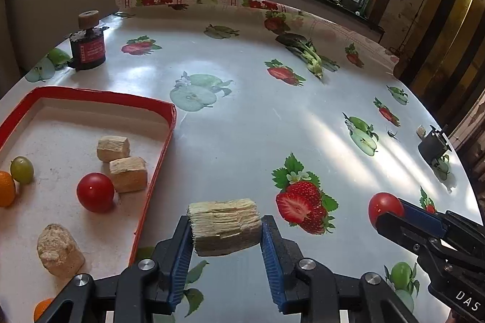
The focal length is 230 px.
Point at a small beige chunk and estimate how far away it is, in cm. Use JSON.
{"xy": [128, 173], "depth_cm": 16.7}
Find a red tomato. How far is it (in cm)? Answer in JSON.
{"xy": [94, 188], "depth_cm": 15.0}
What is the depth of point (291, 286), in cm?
7.1
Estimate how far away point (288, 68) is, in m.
0.400
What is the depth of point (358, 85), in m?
0.450
